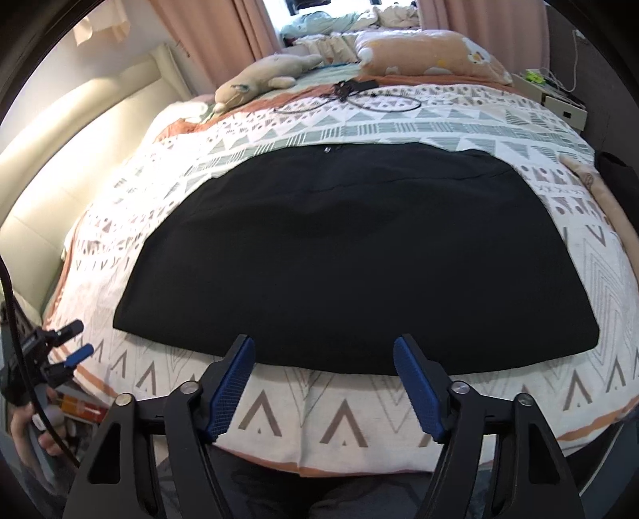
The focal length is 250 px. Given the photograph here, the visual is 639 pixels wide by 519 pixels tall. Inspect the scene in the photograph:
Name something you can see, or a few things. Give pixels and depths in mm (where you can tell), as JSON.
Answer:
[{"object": "folded black garment", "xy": [352, 256], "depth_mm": 227}, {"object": "patterned bedspread", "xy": [591, 248]}, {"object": "peach pillow", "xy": [431, 56]}, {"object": "nightstand", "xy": [563, 104]}, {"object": "black cable", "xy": [360, 100]}]

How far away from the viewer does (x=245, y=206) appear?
0.304m

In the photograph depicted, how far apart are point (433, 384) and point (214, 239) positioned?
293mm

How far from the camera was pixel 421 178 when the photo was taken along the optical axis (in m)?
0.267

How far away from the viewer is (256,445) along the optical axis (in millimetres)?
170

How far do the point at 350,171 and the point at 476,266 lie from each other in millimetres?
201

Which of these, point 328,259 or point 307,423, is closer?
point 307,423

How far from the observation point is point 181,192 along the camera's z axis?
1.569ft

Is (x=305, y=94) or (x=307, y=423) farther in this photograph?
(x=305, y=94)

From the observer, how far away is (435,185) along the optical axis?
25.4 cm

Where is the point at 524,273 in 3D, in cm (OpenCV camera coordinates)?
(19.7, -0.1, 18.1)

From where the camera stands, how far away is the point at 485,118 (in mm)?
394

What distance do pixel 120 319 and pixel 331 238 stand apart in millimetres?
301

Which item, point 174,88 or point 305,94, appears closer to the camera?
point 305,94

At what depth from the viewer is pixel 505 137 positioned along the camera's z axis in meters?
0.341

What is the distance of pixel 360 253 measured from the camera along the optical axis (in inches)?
8.95

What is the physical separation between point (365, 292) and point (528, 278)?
0.548 feet

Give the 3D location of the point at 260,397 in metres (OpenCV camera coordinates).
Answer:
(-0.055, 0.110, 0.195)
